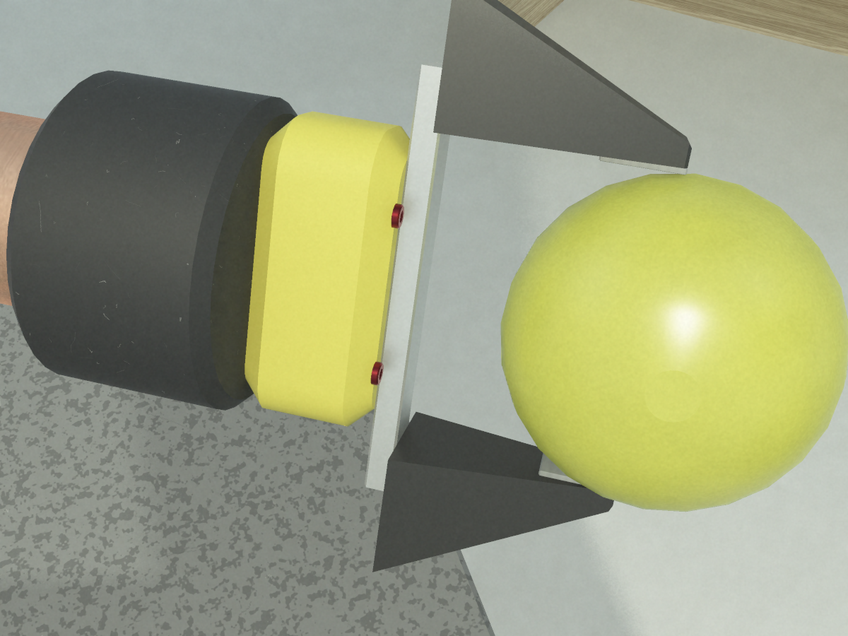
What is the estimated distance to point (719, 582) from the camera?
49.77 inches

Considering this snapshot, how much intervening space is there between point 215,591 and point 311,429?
66 millimetres

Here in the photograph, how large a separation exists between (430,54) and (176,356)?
1691 mm

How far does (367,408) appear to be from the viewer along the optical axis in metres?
0.211

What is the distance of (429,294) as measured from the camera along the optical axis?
4.947ft

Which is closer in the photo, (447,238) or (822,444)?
(822,444)

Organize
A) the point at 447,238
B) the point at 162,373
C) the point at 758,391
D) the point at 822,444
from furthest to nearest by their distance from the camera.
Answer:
the point at 447,238 > the point at 822,444 > the point at 162,373 > the point at 758,391

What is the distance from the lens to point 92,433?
0.354 metres

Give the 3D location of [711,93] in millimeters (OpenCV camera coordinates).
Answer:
(518, -404, 1762)

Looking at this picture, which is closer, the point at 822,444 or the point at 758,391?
the point at 758,391

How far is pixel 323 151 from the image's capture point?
193 millimetres

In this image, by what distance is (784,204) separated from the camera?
1620 mm

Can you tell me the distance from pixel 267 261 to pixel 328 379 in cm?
2.7

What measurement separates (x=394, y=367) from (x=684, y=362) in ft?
0.219

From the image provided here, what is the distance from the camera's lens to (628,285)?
0.170 meters

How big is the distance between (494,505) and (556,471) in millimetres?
15

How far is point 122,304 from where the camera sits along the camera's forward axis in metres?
0.188

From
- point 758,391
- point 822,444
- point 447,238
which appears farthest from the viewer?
point 447,238

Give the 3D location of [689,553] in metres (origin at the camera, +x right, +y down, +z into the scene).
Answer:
(0.348, 0.309, 1.285)

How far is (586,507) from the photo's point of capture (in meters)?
0.210

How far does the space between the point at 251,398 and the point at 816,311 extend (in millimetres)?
235

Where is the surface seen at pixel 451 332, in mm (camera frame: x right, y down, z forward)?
(42, 22, 1470)
